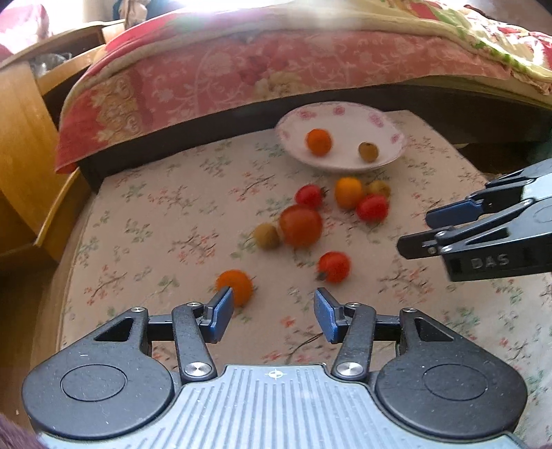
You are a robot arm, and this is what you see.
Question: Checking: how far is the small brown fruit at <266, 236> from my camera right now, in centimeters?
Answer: 24.6 cm.

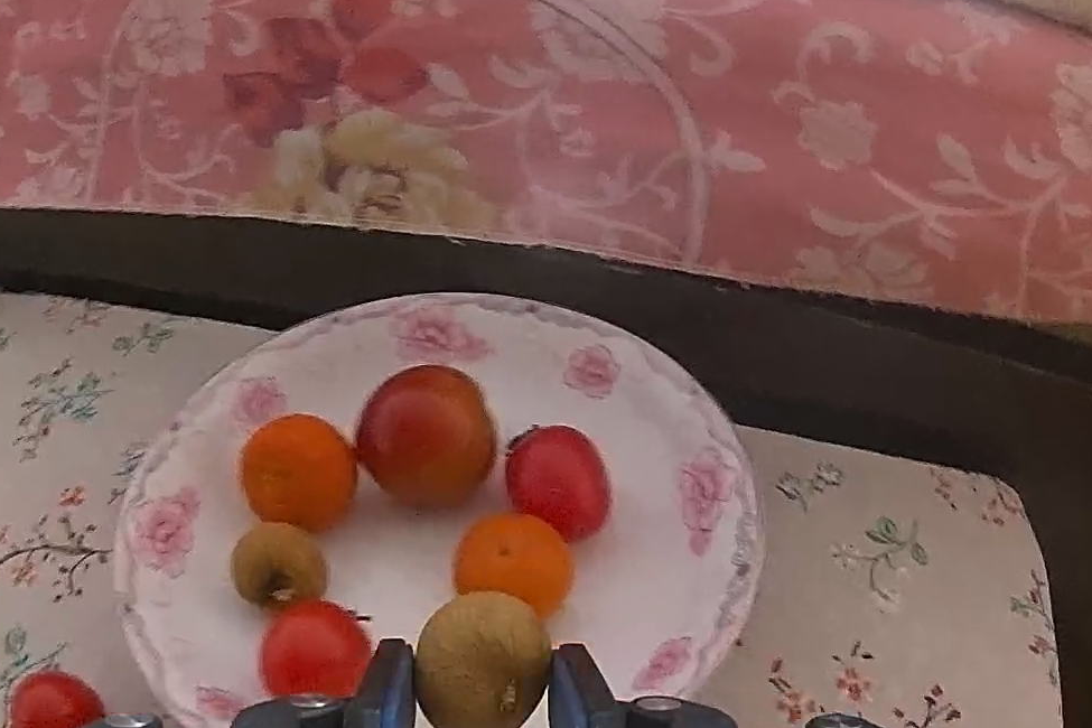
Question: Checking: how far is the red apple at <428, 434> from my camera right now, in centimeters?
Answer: 24.0 cm.

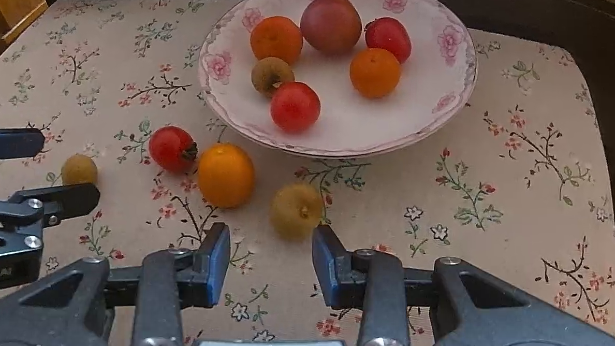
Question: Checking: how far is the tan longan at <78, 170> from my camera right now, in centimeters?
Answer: 22.4 cm.

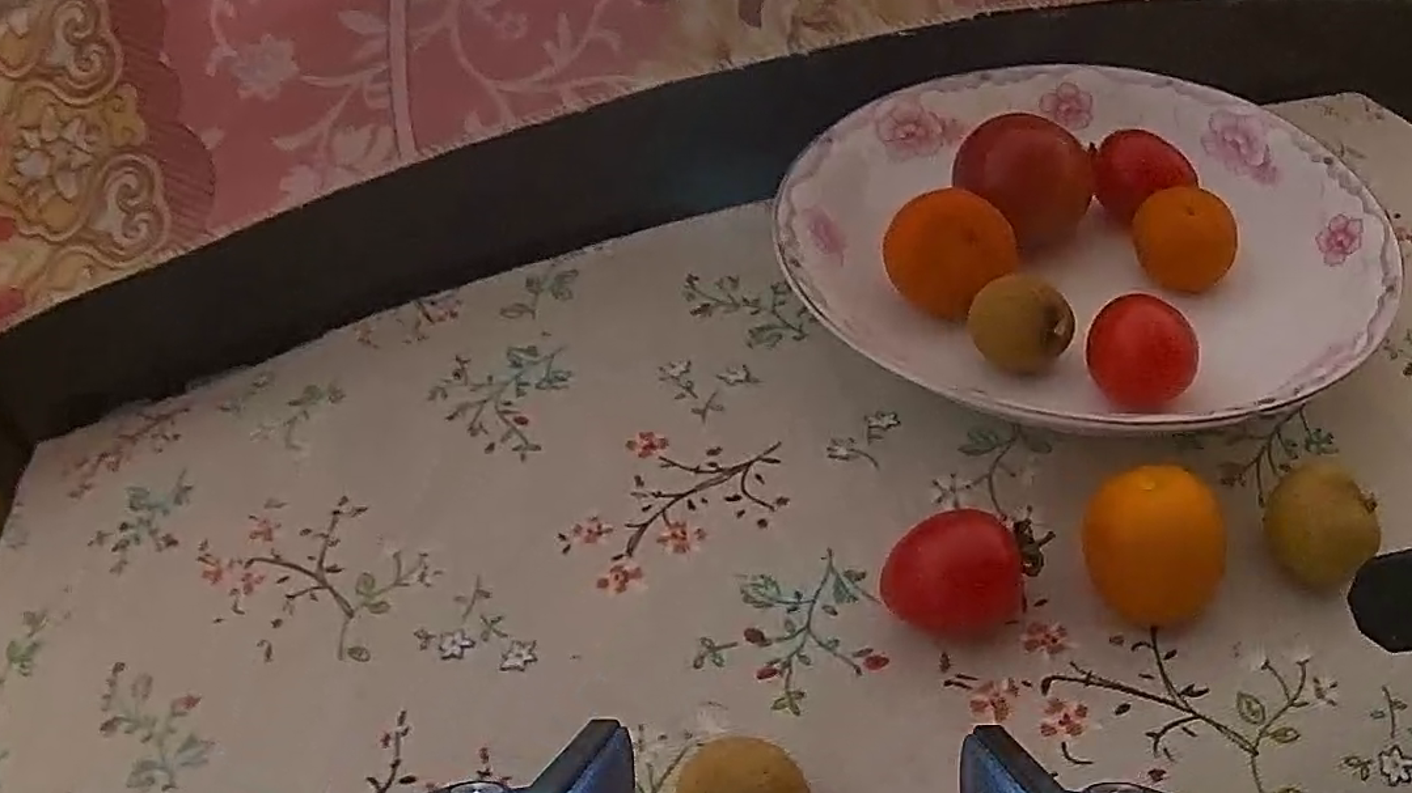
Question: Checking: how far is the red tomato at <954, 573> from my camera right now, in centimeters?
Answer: 20.1 cm.

